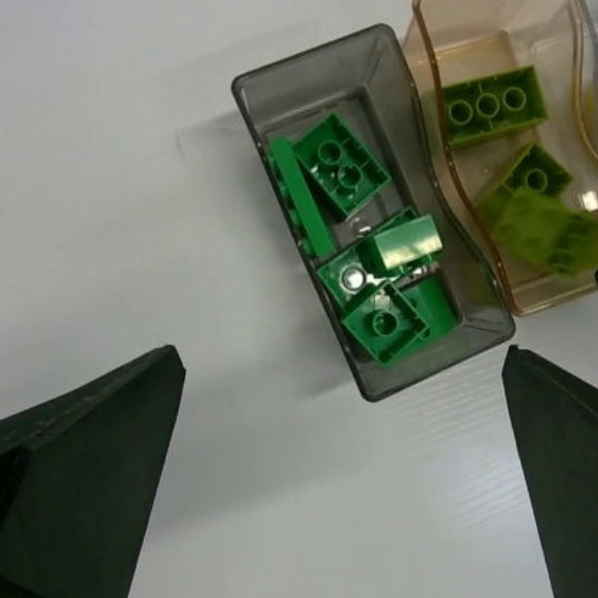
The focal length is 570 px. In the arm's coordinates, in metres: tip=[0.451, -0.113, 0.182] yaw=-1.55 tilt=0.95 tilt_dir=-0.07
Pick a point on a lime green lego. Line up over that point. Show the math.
Lime green lego: pixel (486, 108)
Where the gripper would land: (317, 344)
Offset right in the picture ≈ 0.095 m
Offset up in the picture ≈ 0.131 m
Picture right, in the arm's axes = (cos(yaw), sin(yaw)) = (cos(-1.55), sin(-1.55)) = (0.021, -1.000)
Picture up, in the arm's axes = (-sin(yaw), cos(yaw)) = (1.000, 0.021)
Move = offset right × picture right + offset up × picture up = 0.095 × (0.021, -1.000) + 0.131 × (1.000, 0.021) = (0.133, -0.092) m
Goal = tip + move = (0.451, -0.113) + (0.133, -0.092) = (0.584, -0.205) m
Length of the move = √(0.133² + (-0.092)²) = 0.162 m
Lined up before moving (within 0.02 m)? 0.162 ≥ 0.02, so no
